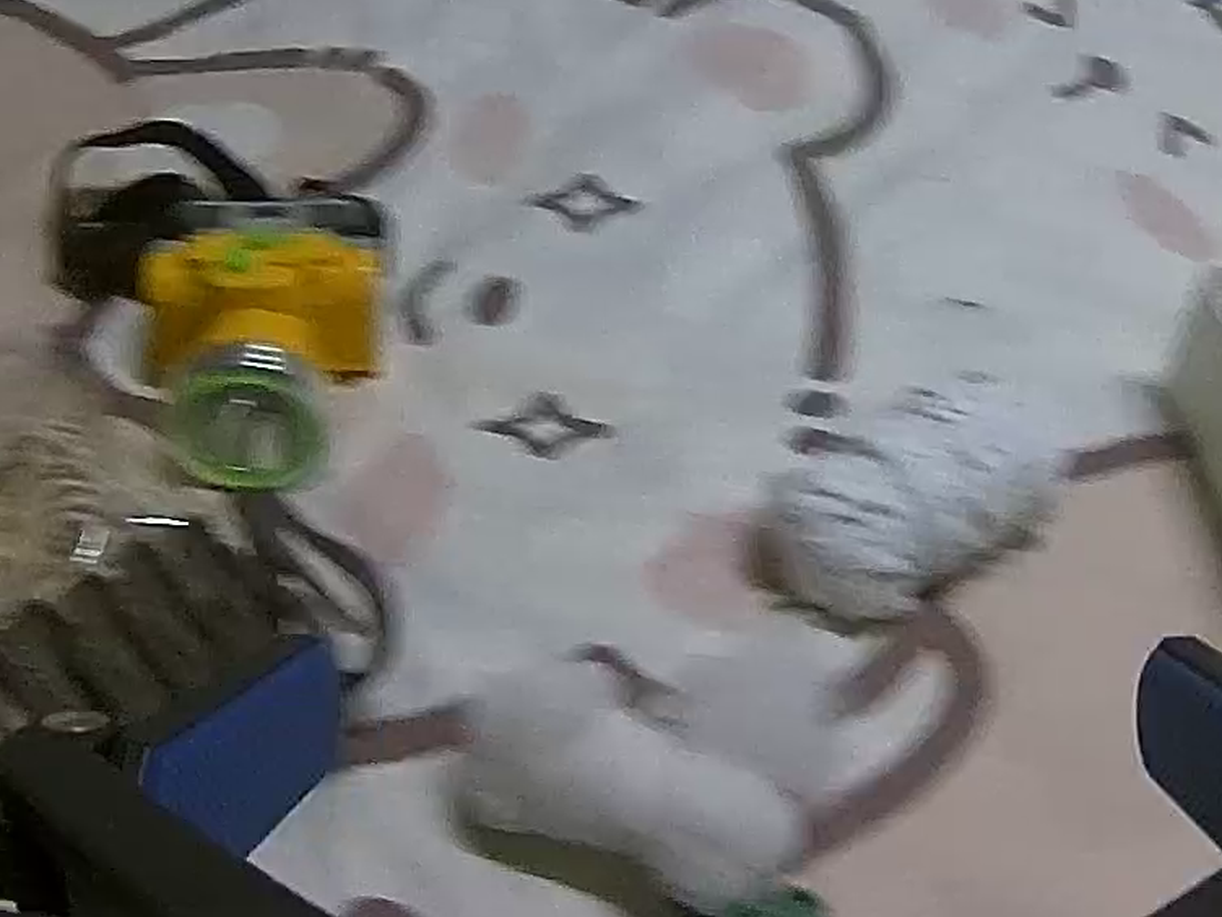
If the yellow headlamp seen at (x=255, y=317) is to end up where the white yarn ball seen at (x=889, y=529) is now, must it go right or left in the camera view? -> right
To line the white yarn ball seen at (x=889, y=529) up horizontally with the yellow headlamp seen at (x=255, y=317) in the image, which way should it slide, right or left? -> left
